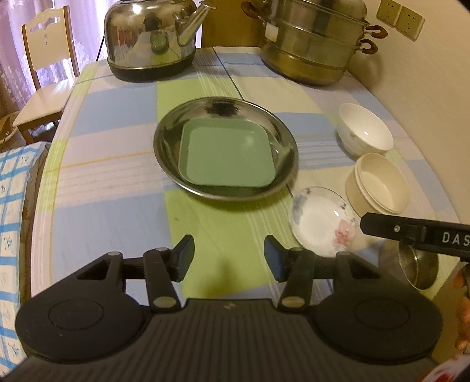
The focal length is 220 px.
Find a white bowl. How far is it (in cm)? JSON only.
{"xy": [374, 138], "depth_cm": 35.9}
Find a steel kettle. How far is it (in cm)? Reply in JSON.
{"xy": [149, 36], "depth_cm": 35.1}
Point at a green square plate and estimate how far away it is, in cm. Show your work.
Pixel: (221, 151)
Opposite edges: (179, 150), (271, 153)
Span in the image = √((271 - 179)² + (153 - 150)²) = 92 px
Actual span ≈ 14.1 cm
Depth = focal length · actual span / span in the image = 220 · 14.1 / 92 = 33.7 cm
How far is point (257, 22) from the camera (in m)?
0.537
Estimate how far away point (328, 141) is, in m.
0.386
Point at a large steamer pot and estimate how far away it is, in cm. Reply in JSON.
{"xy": [310, 40], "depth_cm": 38.8}
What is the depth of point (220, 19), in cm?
50.9
